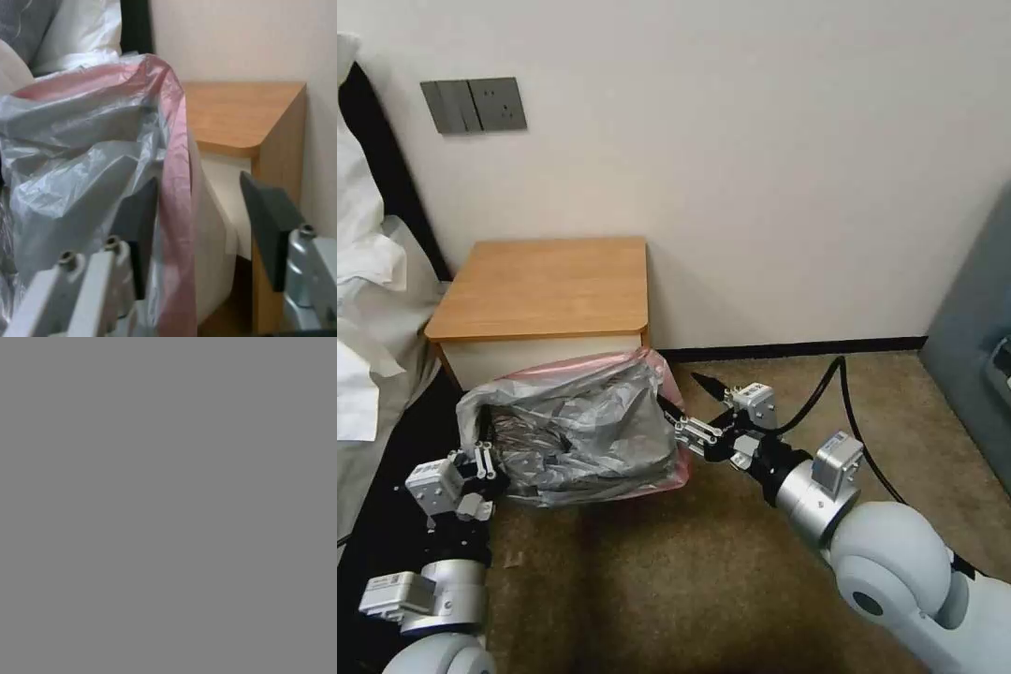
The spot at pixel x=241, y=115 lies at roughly 40.4 centimetres from the camera.
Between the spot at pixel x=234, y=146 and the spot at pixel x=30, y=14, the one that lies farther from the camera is the spot at pixel x=30, y=14.
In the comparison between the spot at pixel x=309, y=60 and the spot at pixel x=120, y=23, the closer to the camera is the spot at pixel x=309, y=60.
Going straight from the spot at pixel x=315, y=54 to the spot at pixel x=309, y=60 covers 1.5 centimetres.
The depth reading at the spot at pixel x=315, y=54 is 49.4 centimetres.
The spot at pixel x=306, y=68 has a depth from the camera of 51.3 centimetres.
